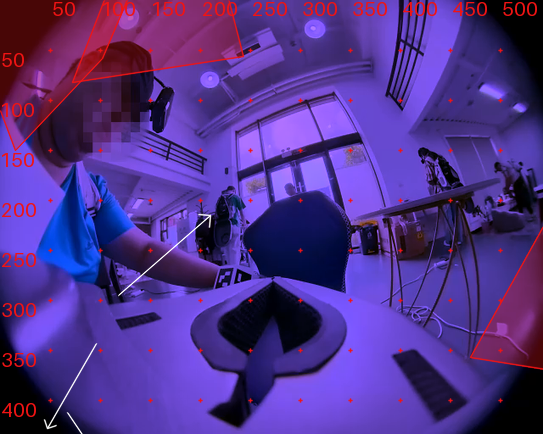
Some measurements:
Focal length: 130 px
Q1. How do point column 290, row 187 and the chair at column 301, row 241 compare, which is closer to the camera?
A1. the chair at column 301, row 241

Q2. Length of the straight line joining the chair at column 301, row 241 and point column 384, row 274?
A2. 147 cm

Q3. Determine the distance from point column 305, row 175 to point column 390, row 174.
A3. 193 cm

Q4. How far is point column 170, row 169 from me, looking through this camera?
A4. 269 cm

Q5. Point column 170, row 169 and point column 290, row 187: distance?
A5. 315 cm

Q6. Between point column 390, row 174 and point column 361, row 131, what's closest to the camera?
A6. point column 390, row 174

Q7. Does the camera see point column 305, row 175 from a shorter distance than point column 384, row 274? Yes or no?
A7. no

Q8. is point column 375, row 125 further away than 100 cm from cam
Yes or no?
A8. yes

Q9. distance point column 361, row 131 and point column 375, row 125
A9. 39 cm

